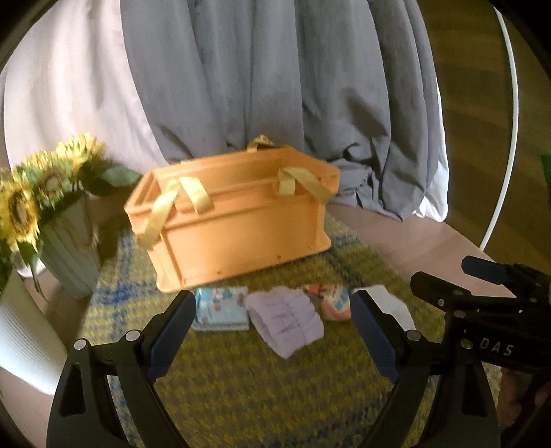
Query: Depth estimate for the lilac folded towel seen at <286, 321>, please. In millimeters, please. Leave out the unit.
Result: 194
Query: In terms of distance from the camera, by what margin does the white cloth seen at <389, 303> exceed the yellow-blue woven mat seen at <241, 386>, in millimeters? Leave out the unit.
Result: 59
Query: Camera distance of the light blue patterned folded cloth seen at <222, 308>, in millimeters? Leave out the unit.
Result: 229
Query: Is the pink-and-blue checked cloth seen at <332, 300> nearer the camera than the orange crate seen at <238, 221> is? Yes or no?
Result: Yes
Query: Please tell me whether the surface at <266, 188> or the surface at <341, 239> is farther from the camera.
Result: surface at <341, 239>
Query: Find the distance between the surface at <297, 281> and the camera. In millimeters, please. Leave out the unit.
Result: 302
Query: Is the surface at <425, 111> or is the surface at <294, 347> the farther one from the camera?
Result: surface at <425, 111>
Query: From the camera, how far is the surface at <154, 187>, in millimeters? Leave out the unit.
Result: 318
